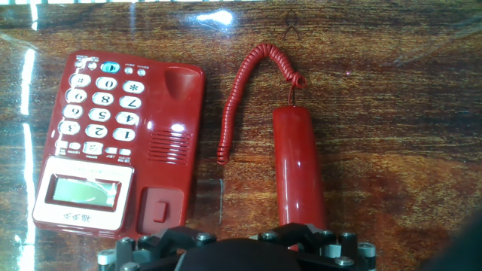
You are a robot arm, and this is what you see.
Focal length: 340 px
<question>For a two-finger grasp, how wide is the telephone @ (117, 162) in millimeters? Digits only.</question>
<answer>161</answer>
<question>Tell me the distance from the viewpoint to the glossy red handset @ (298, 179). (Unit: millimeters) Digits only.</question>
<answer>359</answer>
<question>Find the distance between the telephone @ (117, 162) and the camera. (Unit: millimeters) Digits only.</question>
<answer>369</answer>
